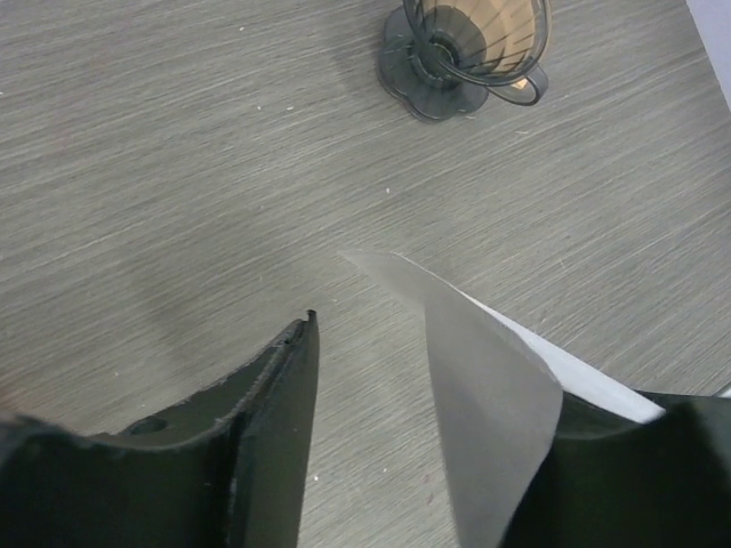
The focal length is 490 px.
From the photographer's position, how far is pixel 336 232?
360 millimetres

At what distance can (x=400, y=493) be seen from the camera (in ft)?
1.170

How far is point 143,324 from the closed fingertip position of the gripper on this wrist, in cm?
22.8

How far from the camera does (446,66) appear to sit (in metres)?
0.310

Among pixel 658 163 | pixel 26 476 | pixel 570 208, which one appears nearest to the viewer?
pixel 26 476

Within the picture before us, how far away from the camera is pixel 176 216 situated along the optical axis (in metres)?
0.333

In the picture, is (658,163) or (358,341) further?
(658,163)

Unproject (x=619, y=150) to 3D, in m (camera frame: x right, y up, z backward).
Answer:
(0.231, 0.113, -0.434)

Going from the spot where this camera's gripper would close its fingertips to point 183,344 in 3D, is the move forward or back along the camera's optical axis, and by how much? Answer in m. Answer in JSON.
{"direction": "forward", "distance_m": 0.179}

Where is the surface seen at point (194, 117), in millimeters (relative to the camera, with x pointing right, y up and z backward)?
(-116, 107, -341)

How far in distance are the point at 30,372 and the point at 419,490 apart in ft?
0.878

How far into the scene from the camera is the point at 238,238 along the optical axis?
34.2 cm

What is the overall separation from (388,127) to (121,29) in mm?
192

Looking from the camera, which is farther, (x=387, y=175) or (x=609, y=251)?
(x=609, y=251)

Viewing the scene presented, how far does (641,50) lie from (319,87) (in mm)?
316

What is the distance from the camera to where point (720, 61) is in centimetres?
47.6

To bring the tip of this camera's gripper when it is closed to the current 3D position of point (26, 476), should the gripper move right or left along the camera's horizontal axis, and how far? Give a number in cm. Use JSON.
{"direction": "left", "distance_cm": 2.7}

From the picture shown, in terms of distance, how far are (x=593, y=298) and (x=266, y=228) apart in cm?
27.8

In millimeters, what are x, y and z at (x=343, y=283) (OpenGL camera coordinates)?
(-16, -7, -359)

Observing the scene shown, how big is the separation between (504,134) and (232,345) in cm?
27.1

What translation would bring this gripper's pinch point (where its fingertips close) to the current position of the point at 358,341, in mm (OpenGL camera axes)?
(-10, -30, -208)

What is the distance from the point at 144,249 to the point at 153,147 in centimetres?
6.8

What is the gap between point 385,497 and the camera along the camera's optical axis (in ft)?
1.161

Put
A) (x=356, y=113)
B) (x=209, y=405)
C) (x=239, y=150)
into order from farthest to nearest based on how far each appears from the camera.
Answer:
(x=356, y=113) → (x=239, y=150) → (x=209, y=405)

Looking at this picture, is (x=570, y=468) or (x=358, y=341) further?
(x=358, y=341)

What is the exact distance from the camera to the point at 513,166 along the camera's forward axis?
403mm

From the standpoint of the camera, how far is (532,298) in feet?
1.306
